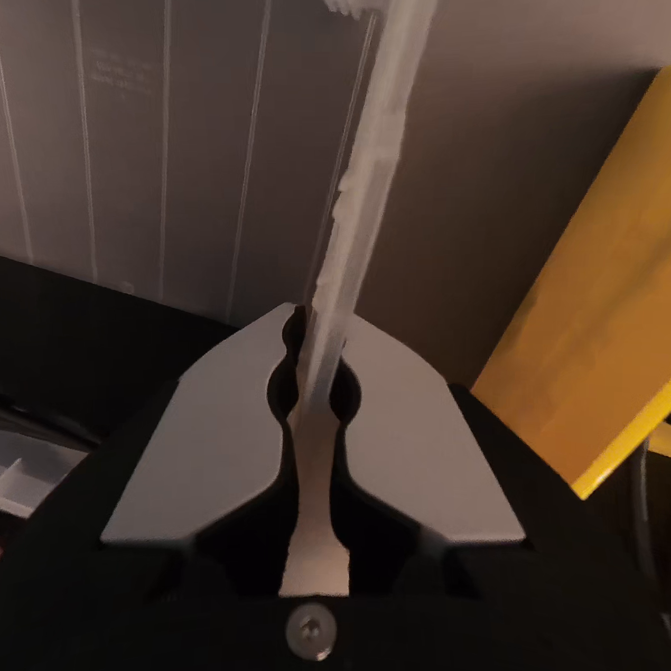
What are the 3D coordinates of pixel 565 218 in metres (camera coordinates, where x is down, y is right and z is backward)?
(-0.043, 0.083, -0.160)

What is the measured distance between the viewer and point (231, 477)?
0.07 m

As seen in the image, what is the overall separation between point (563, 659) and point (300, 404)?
3.03 inches

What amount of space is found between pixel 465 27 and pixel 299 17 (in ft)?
0.17

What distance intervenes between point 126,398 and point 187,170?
3.69 inches

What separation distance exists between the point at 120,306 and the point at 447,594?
0.597 ft

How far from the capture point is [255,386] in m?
0.09

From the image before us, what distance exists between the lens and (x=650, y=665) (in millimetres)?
52

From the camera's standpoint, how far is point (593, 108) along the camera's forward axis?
0.14 metres

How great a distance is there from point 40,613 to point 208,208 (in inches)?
6.10

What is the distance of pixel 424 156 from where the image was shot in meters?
0.16

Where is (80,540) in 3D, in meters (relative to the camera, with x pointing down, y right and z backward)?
(0.031, -0.039, -0.062)

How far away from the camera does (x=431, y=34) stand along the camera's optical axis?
13.7 centimetres

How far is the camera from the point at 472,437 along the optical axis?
3.26 inches

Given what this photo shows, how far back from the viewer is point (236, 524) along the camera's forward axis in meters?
0.07

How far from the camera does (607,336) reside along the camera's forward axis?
0.10m

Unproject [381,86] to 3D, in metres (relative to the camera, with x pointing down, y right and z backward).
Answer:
(-0.047, 0.008, -0.081)
